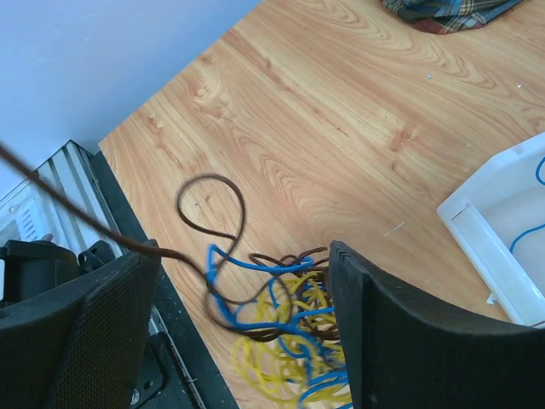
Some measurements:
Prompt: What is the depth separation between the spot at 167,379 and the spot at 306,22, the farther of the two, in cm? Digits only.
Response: 13.3

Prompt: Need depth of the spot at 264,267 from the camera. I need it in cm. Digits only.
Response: 37.0

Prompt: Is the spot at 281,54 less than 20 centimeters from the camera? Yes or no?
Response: No.

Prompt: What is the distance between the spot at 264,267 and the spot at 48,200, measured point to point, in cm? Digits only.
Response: 36.1

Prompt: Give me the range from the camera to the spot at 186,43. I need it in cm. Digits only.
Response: 56.1

